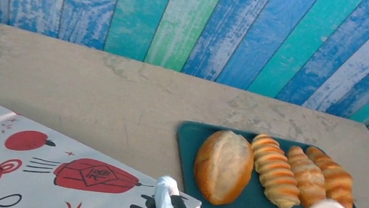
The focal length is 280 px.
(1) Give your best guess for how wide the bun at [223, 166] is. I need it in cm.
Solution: 9.4 cm.
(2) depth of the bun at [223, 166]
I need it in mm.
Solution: 444 mm.
